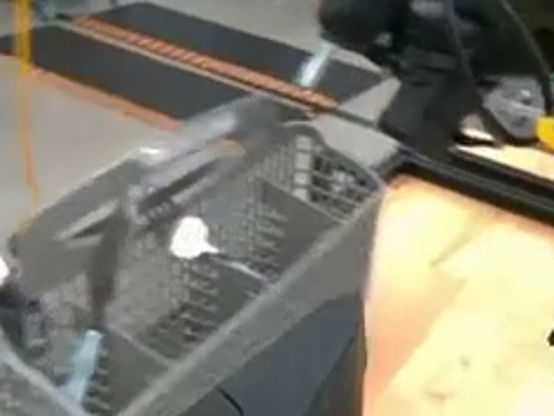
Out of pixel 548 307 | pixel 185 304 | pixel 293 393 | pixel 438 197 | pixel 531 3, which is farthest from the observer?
pixel 438 197

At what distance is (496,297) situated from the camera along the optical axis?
0.70 meters

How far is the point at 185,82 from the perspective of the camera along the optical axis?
3.11 meters

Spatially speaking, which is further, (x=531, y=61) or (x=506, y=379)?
(x=506, y=379)

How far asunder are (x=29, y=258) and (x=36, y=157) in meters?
2.22

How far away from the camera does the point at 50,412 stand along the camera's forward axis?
392 millimetres

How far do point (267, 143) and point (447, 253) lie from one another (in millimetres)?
263

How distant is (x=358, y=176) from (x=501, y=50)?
19.4 centimetres

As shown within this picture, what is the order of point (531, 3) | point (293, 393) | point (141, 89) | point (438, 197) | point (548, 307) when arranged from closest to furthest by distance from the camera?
point (293, 393)
point (531, 3)
point (548, 307)
point (438, 197)
point (141, 89)

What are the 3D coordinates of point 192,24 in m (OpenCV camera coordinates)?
(-0.379, -0.864, 3.672)

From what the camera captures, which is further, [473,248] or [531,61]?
[473,248]

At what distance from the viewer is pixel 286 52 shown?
3460mm

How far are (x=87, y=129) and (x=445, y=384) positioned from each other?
2302mm

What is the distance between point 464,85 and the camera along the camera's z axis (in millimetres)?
474

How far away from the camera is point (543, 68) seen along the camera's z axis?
1.414 ft

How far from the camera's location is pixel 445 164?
887 mm

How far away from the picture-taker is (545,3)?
410 mm

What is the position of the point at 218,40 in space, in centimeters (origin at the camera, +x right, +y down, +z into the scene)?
(-24.9, -75.7, 351.5)

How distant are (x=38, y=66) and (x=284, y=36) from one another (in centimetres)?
110.6

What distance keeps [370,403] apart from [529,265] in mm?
265

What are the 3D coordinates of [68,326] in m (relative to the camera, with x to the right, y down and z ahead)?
(-0.116, 0.067, 0.457)

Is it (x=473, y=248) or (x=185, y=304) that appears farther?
(x=473, y=248)

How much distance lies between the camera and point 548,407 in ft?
1.89
